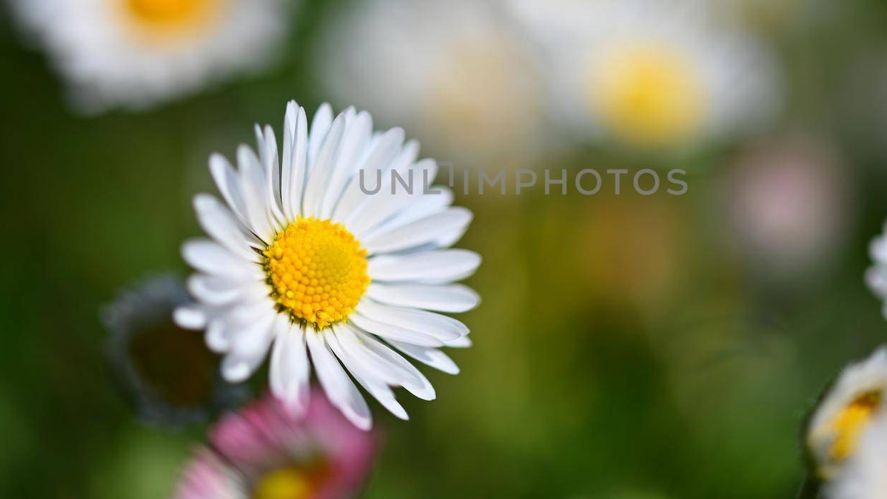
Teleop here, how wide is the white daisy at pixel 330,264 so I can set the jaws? about 0.8 inches
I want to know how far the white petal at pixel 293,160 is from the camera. about 4.1 inches
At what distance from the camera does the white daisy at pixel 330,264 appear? about 4.2 inches
